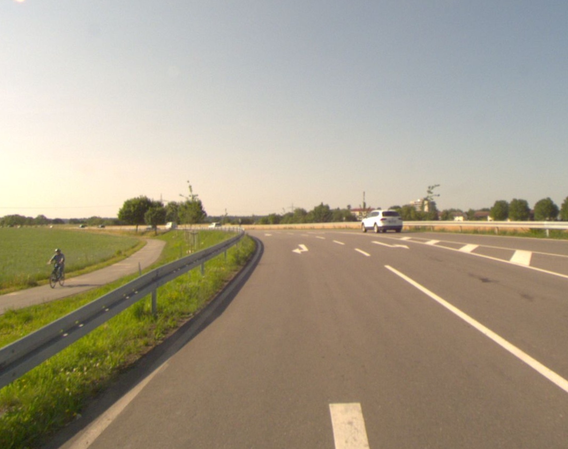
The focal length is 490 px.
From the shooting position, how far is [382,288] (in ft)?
33.8

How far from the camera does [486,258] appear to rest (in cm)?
1481

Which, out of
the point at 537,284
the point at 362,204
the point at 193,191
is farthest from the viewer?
the point at 362,204

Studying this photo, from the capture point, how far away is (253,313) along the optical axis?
27.8 ft

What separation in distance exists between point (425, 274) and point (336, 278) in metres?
2.23

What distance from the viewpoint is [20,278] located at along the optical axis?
23.6m

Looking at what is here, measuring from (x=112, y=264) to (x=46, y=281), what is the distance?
1224 cm

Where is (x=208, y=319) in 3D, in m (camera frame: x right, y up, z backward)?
(-1.17, -1.56, -8.26)

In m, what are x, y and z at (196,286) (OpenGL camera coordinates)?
(-1.81, -1.35, -10.94)

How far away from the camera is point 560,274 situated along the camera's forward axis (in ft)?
36.0

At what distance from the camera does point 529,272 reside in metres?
11.6

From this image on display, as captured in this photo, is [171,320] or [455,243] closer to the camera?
[171,320]

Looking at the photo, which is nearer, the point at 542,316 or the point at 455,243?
the point at 542,316

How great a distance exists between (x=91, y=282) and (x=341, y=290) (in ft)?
60.4

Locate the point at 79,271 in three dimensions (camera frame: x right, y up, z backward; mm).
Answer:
(-12919, -2964, -33068)

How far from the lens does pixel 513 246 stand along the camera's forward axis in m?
18.4

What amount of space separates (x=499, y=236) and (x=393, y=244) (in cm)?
699

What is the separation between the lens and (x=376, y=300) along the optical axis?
908cm

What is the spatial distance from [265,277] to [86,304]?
256 inches

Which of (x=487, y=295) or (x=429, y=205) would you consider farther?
(x=429, y=205)

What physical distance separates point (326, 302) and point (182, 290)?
320 cm

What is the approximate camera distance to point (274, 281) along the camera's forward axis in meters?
12.2

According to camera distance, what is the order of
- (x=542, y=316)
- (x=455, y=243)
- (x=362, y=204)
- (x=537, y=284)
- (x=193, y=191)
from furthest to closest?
(x=362, y=204) → (x=193, y=191) → (x=455, y=243) → (x=537, y=284) → (x=542, y=316)
